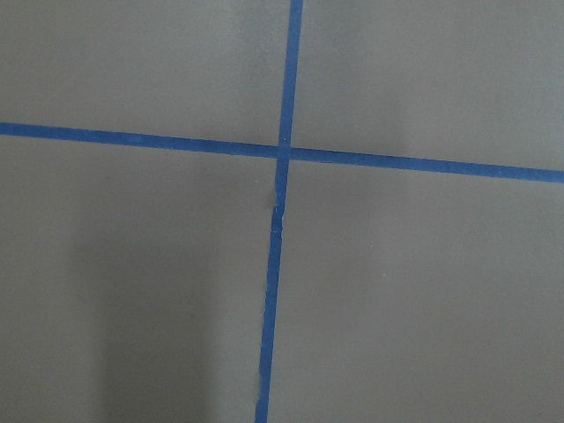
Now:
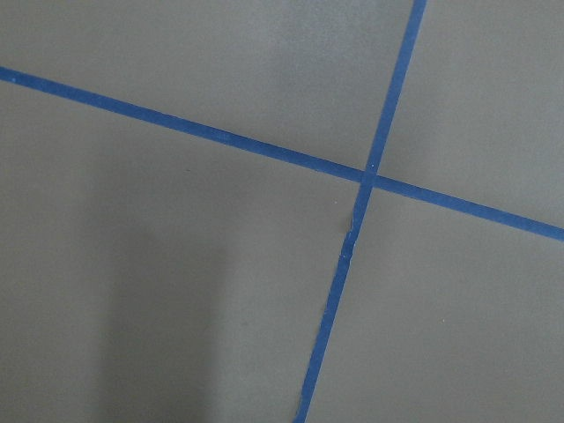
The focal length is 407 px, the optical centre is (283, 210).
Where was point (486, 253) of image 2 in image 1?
[411, 202]
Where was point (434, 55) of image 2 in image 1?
[322, 23]
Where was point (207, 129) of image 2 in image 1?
[118, 135]
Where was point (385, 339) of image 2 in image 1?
[331, 304]
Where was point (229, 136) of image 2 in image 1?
[141, 137]
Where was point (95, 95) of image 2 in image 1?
[5, 124]
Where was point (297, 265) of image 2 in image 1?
[231, 249]
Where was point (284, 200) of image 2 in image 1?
[206, 189]
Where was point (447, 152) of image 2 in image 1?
[353, 113]
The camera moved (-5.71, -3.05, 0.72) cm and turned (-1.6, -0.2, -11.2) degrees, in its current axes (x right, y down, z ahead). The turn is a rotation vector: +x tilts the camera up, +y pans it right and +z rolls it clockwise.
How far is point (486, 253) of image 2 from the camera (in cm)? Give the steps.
Match in image 1: (411, 202)
Lens distortion: small
With the camera's turn undone = (411, 202) rotated by (1.6, 0.2, 11.2) degrees = (413, 216)
Shift in x = 413 - 486 = -73 px
Pixels from centre = 413 - 283 = 130 px
Depth = (focal length * move right - pixels from centre * move ahead) / shift = (407 * (-5.71) - 130 * 0.72) / (-73) = (-2323.97 - 93.6) / (-73) = -2417.57 / (-73) = 33.1 cm
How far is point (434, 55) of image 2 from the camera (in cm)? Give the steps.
Match in image 1: (322, 23)
Lens distortion: small
With the camera's turn undone = (322, 23) rotated by (1.6, 0.2, 11.2) degrees = (361, 21)
Shift in x = 361 - 434 = -73 px
Pixels from centre = 361 - 283 = 78 px
Depth = (focal length * move right - pixels from centre * move ahead) / shift = (407 * (-5.71) - 78 * 0.72) / (-73) = (-2323.97 - 56.16) / (-73) = -2380.13 / (-73) = 32.6 cm
